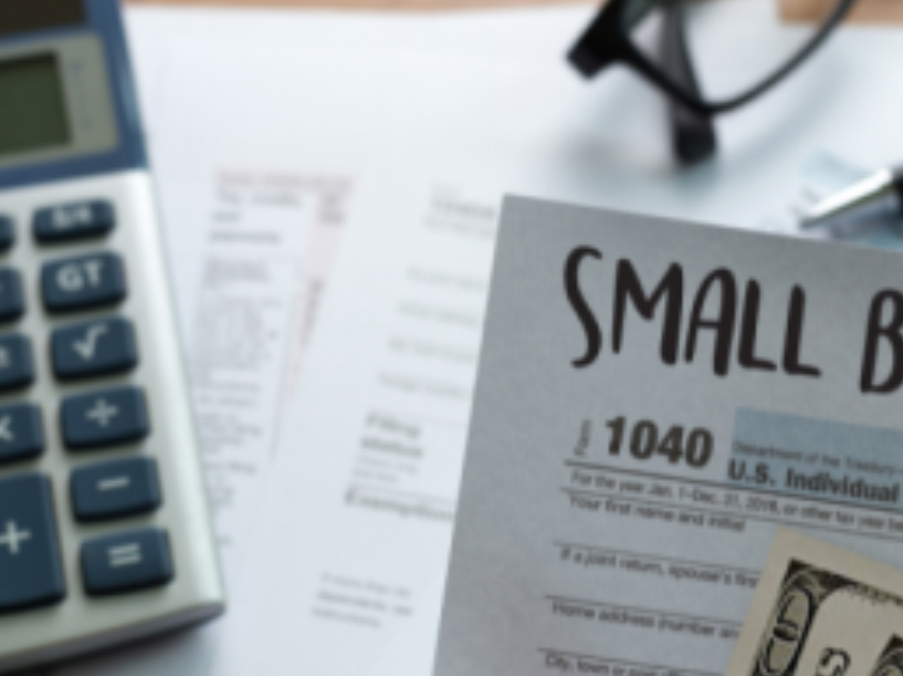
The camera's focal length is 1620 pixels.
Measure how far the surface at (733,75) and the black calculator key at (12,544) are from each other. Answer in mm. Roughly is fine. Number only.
183
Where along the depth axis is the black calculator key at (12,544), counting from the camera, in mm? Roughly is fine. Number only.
298
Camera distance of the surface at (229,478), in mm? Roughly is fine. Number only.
327
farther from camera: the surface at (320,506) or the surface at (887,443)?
surface at (320,506)
